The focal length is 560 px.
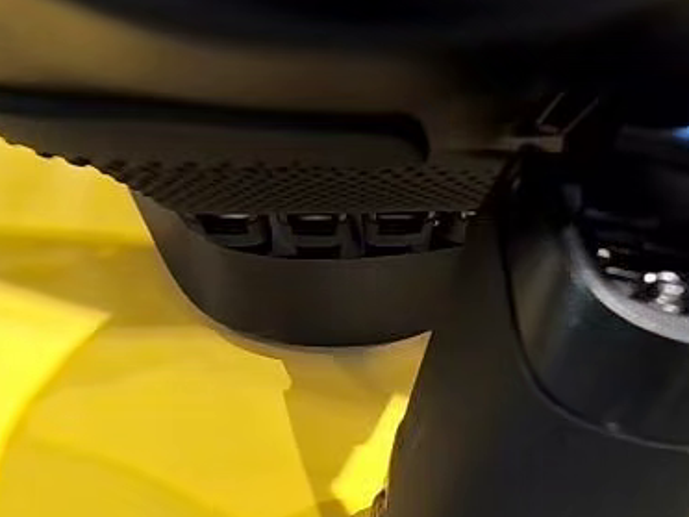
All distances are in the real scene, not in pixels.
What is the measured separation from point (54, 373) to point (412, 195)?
107mm

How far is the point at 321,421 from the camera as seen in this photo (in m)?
0.136

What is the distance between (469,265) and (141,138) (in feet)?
0.126

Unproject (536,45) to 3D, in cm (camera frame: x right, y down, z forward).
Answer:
(1.7, -1.8, 5.0)

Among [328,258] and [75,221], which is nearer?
[328,258]

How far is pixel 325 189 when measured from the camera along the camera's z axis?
0.078m

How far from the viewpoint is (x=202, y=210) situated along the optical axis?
8.9cm

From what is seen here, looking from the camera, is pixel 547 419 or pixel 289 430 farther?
pixel 289 430

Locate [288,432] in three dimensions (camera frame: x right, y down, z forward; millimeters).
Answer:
(-14, 42, 132)

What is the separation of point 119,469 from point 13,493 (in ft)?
0.066

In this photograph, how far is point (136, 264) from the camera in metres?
0.180

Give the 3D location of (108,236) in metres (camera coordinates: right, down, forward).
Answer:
(-0.078, -0.007, 0.190)

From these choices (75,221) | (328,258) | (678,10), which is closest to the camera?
(678,10)

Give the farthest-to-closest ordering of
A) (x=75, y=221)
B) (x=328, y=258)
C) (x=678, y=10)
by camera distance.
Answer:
(x=75, y=221) > (x=328, y=258) > (x=678, y=10)

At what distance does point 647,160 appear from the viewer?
5.4 centimetres

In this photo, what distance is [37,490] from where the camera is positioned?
0.113m

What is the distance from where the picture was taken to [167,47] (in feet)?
0.170

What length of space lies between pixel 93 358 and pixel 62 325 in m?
0.017

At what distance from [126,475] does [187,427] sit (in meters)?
0.017

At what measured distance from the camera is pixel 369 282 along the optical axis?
0.137 metres

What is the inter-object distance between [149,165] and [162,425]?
80 millimetres

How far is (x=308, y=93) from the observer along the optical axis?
5.6 cm
